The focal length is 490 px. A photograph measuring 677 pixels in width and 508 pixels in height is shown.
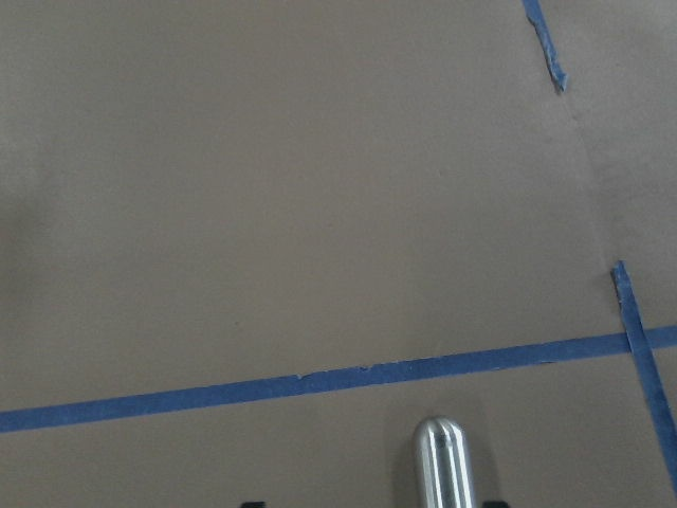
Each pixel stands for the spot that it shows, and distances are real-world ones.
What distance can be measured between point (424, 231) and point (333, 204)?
0.167 ft

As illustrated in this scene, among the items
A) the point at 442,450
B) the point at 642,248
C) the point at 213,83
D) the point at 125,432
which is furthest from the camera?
the point at 213,83

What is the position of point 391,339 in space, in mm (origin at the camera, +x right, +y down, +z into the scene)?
(26, 41, 244)

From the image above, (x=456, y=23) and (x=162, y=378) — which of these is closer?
(x=162, y=378)

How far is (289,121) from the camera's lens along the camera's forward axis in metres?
0.285

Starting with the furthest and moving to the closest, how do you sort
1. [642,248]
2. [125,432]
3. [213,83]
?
1. [213,83]
2. [642,248]
3. [125,432]

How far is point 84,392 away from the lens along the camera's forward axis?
240mm

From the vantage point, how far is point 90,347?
0.810 ft

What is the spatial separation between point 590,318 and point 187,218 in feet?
0.705

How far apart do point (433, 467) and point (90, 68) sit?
0.296m

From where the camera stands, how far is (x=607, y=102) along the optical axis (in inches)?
11.17

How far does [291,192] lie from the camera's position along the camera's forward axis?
27.1cm

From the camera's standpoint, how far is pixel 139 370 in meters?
0.243

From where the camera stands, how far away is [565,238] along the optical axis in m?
0.258

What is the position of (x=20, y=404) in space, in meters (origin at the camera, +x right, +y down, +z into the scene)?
(-0.155, 0.072, 0.239)

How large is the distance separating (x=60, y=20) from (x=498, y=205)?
0.295 metres

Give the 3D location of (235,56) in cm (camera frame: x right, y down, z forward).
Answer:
(-6.3, -12.2, 30.0)

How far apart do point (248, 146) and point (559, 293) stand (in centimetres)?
18.5

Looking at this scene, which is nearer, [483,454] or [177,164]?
[483,454]

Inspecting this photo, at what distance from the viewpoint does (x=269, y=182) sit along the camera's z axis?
273mm

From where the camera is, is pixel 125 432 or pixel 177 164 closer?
pixel 125 432

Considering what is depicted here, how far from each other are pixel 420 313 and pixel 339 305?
4.1 centimetres

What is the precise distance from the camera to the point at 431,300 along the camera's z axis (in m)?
0.250
